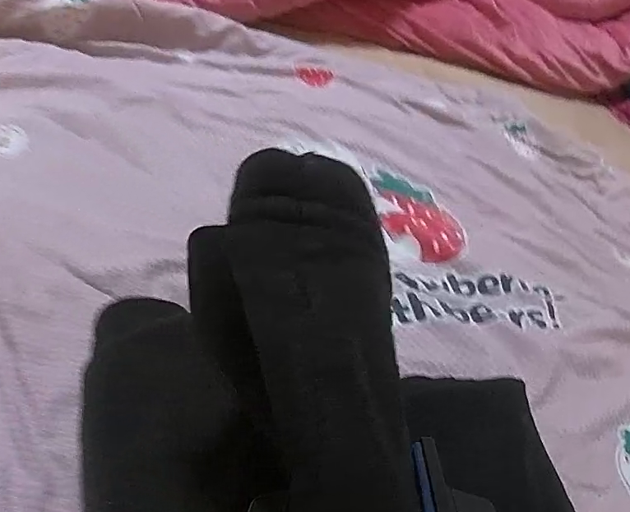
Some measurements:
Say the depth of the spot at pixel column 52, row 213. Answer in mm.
298 mm

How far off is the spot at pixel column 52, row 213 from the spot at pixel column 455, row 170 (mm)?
362 mm

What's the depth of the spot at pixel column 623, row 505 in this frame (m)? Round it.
0.24 m

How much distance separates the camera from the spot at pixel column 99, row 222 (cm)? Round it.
31 cm

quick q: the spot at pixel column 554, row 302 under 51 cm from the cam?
yes

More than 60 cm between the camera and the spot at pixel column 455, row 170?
no

